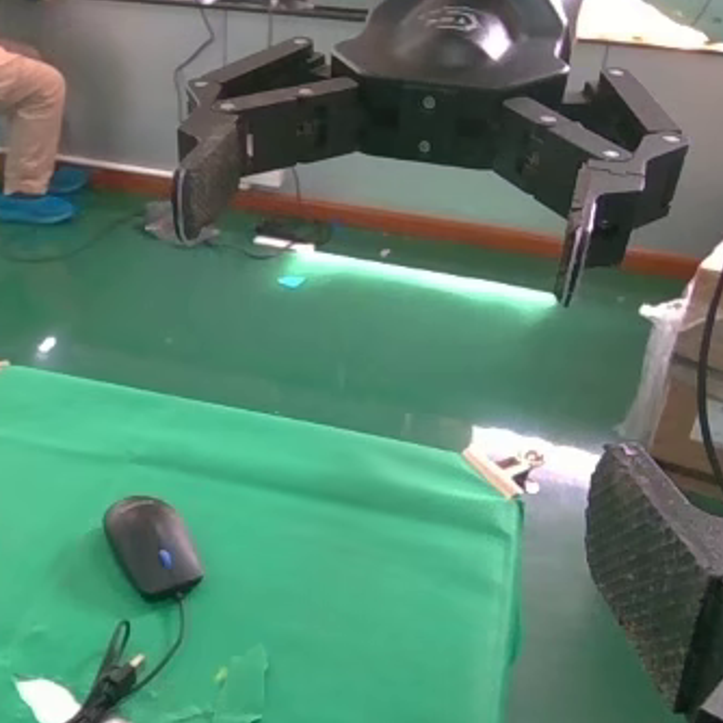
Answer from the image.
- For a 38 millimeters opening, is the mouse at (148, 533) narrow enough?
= No
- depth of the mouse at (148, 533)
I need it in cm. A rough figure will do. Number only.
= 73
